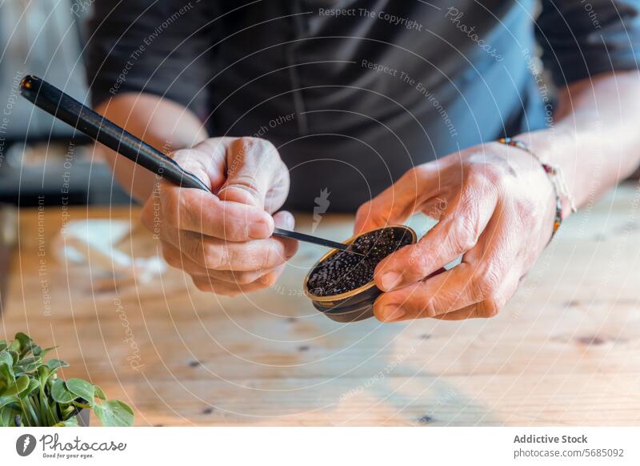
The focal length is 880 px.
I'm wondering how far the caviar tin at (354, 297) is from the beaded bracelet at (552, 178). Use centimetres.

14.6

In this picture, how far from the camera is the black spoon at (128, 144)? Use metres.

0.432

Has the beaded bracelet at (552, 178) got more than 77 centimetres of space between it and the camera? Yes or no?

No.

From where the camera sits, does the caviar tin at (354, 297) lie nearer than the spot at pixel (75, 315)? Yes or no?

Yes.

